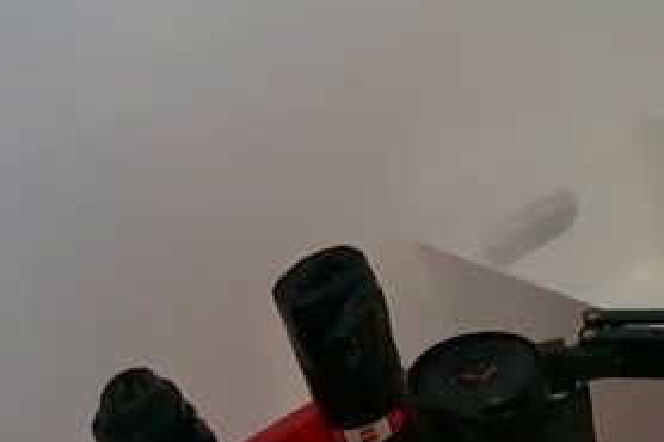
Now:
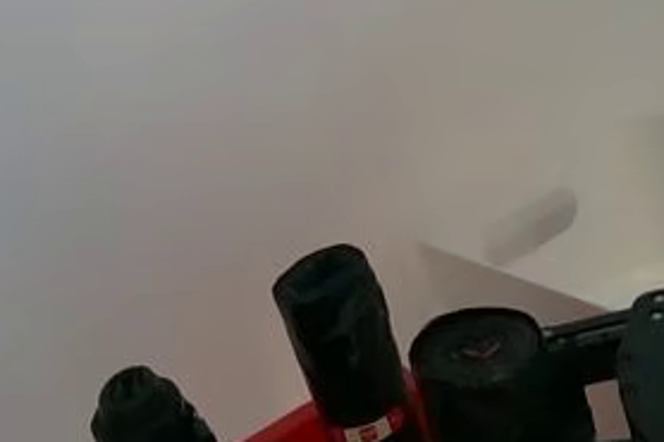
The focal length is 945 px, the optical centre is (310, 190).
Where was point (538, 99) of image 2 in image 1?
[537, 100]
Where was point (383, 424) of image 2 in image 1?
[383, 425]
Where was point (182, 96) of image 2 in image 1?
[182, 98]
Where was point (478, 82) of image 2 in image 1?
[478, 84]
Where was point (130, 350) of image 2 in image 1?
[130, 351]
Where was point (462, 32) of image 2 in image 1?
[461, 34]
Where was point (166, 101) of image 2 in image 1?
[166, 103]
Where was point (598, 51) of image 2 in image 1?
[597, 53]
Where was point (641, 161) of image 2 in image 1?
[640, 162]
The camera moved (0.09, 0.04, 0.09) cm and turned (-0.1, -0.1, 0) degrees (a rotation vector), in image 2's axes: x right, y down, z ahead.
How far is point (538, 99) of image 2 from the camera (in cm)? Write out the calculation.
In image 1: (537, 100)
Lens distortion: small
With the camera's turn undone = (537, 100) rotated by (0.1, 0.1, 0) degrees = (539, 98)
Shift in x = 539 - 538 = 1 px, too small to triangulate
Depth ≈ 65.0 cm
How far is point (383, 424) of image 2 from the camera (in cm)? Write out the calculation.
In image 1: (383, 425)
Lens distortion: small
With the camera's turn undone = (383, 425) rotated by (0.1, 0.1, 0) degrees = (385, 423)
Shift in x = 385 - 383 = 2 px, too small to triangulate
Depth ≈ 41.7 cm
